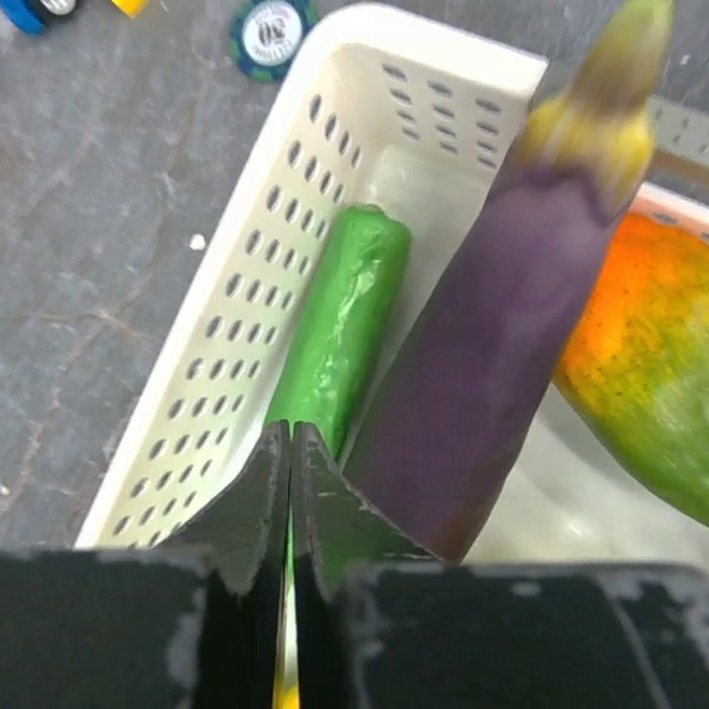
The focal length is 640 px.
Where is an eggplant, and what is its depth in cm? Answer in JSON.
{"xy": [440, 436], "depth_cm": 16.2}
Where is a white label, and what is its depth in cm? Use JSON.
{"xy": [284, 33], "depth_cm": 26.7}
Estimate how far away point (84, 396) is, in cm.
29.9
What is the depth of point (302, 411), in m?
0.239
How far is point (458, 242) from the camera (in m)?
0.246
